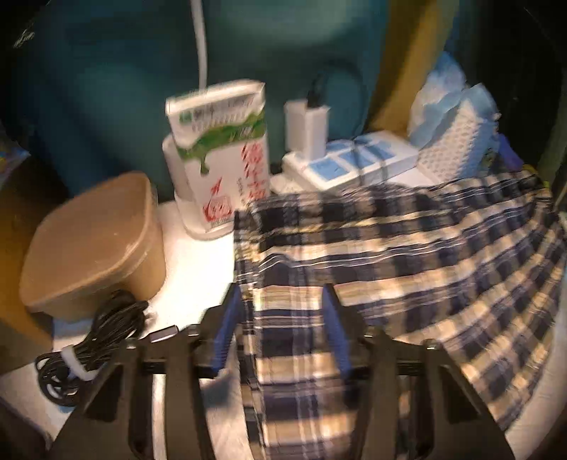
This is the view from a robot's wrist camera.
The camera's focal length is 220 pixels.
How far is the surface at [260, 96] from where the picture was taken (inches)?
It's roughly 5.1 inches from the lens.

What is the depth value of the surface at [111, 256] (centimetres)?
Close to 17.4 centimetres.

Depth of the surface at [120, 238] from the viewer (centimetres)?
The depth is 18.1 centimetres.

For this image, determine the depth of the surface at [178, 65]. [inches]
About 4.9 inches.

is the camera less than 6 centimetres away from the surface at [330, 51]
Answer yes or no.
no

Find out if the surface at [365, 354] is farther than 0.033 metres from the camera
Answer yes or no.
yes

